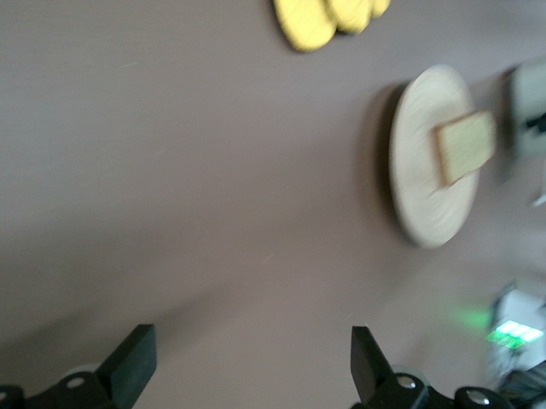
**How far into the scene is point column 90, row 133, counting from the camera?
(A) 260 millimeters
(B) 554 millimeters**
(A)

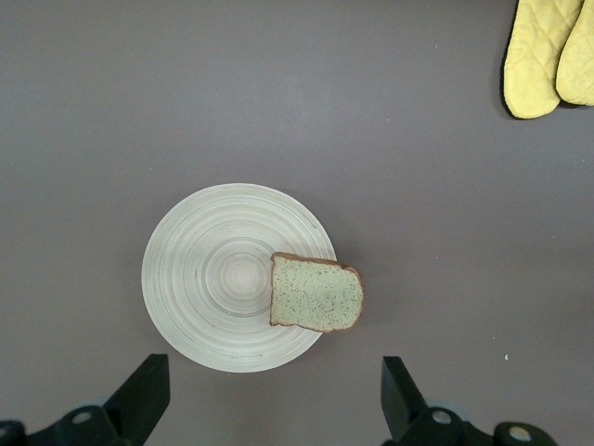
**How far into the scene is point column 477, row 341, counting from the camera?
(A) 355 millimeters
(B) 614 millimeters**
(B)

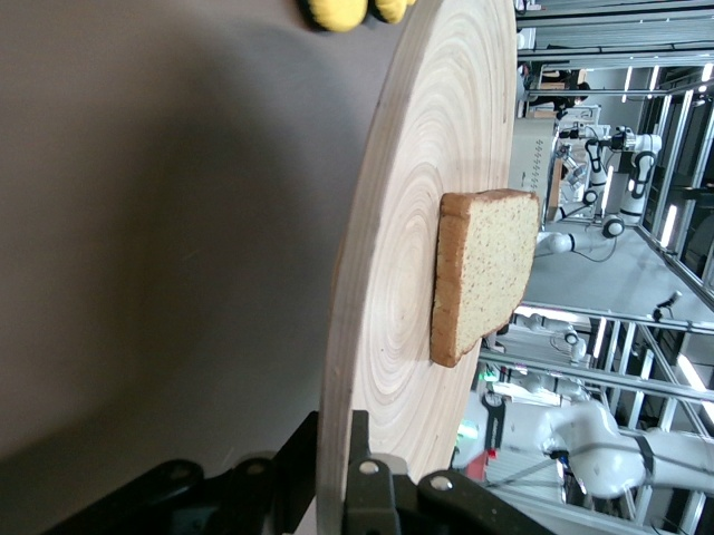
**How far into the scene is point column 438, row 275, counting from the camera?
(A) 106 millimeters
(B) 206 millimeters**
(B)

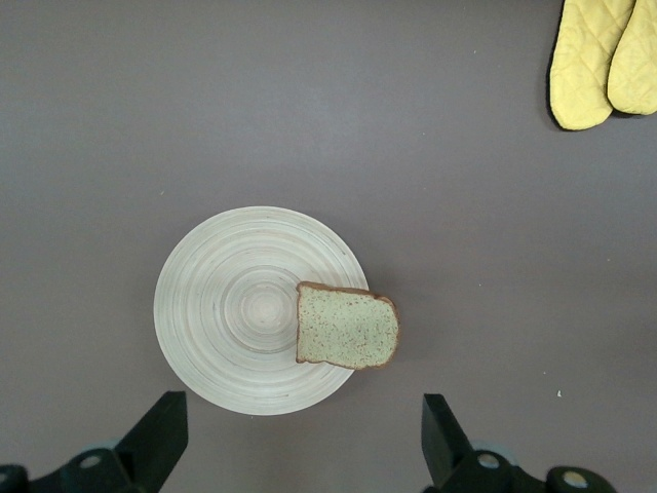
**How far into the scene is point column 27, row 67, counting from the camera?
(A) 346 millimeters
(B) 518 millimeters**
(B)

